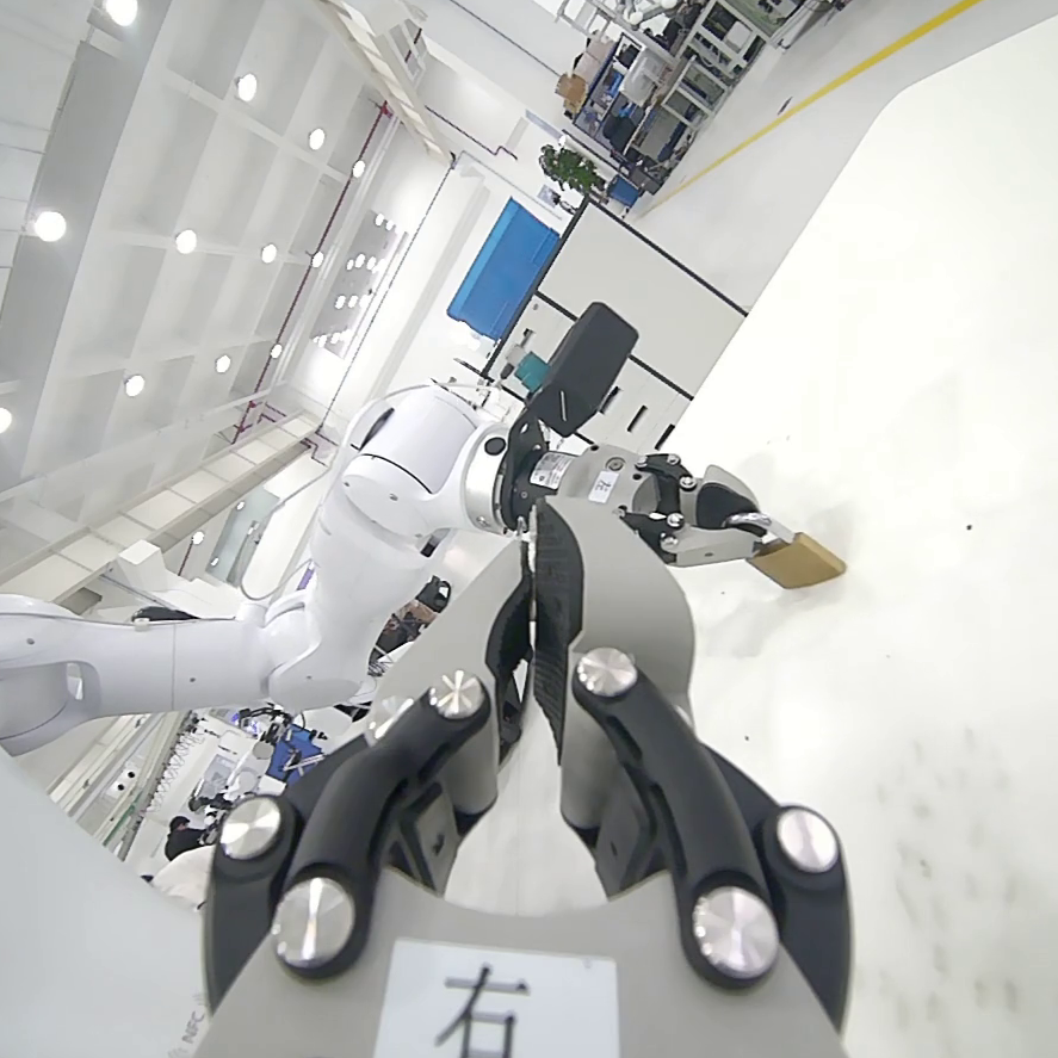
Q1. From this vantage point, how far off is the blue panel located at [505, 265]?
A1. roughly 1.95 m

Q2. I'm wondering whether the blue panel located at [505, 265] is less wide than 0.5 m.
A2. yes

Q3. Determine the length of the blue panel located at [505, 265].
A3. roughly 0.43 m

